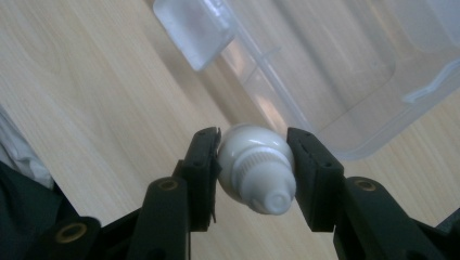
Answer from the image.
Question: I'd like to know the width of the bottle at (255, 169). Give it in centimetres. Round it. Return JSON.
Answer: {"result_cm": 3}

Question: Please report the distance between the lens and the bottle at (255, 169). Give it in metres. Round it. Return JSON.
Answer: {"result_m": 0.08}

